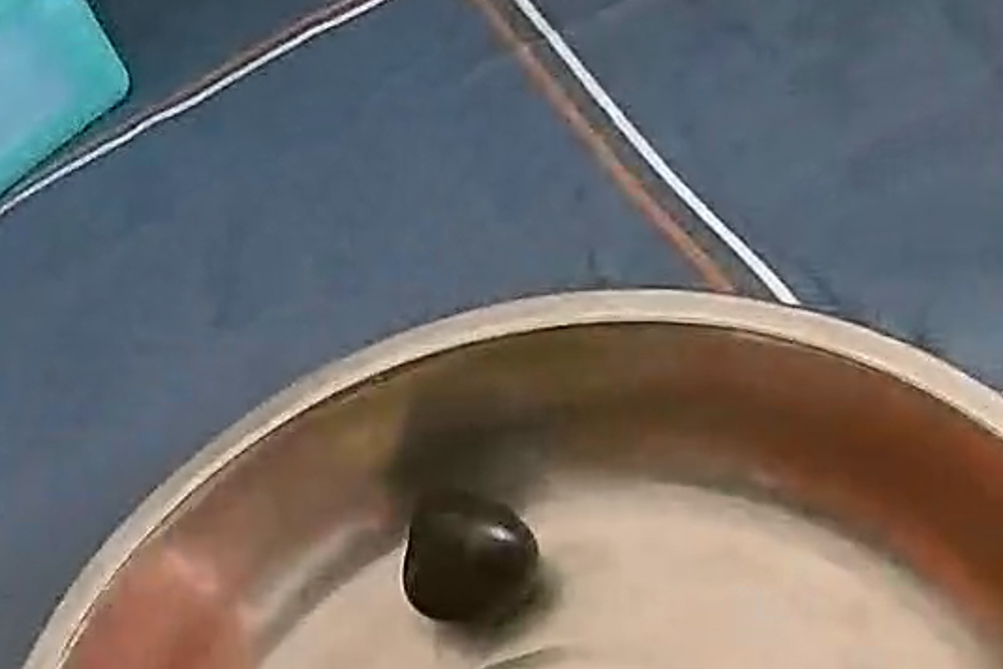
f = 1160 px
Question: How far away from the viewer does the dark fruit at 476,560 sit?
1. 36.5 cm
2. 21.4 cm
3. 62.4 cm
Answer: 2

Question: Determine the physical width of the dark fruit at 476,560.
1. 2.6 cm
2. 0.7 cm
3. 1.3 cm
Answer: 1

